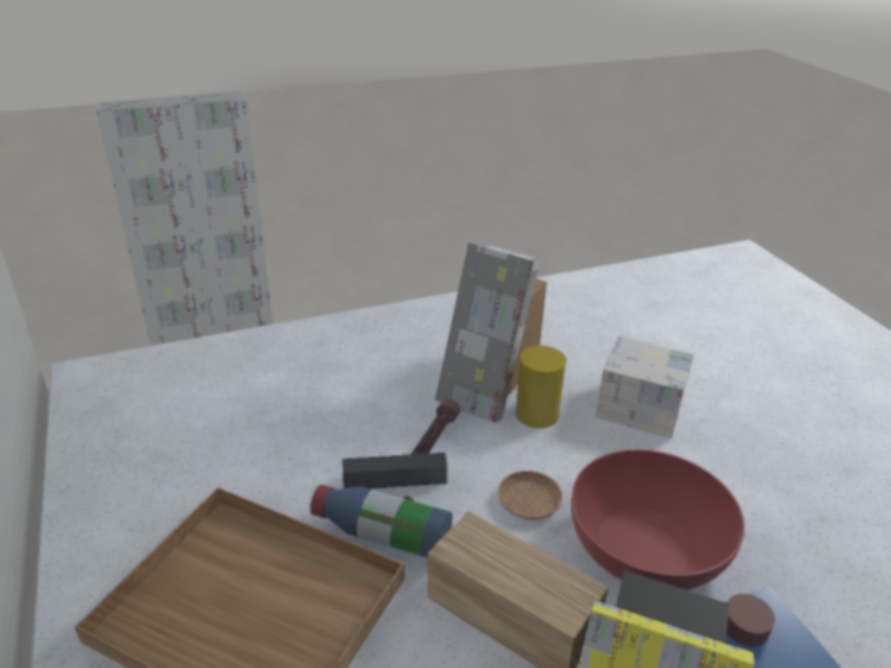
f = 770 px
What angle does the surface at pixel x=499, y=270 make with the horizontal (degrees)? 69 degrees.
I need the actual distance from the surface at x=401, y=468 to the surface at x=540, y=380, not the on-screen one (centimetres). 18 cm.
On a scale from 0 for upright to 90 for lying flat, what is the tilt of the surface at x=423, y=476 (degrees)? 0 degrees.
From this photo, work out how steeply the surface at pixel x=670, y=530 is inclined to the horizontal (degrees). 0 degrees.
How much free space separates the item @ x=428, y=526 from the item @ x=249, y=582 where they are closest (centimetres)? 1 cm.
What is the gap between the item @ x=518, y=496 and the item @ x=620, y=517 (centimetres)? 2 cm.
